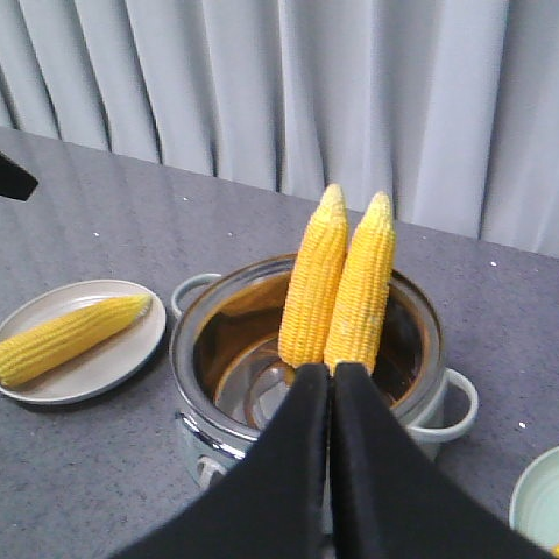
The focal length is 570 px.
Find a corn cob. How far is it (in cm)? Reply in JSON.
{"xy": [36, 349], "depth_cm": 61.6}
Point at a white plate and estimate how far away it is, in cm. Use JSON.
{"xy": [114, 360], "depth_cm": 65.2}
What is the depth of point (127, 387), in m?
0.631
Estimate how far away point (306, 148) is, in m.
0.878
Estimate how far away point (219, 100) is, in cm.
90.0
